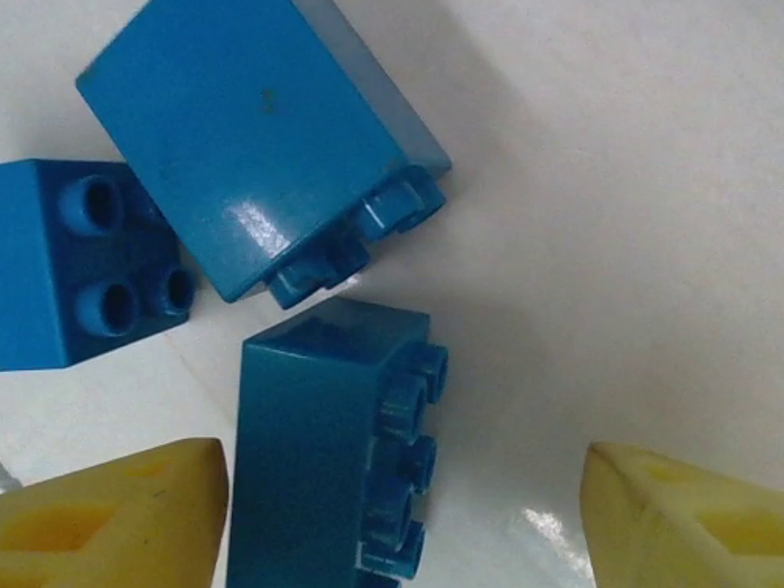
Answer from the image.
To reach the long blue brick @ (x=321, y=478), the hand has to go left.
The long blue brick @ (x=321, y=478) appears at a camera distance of 0.081 m.
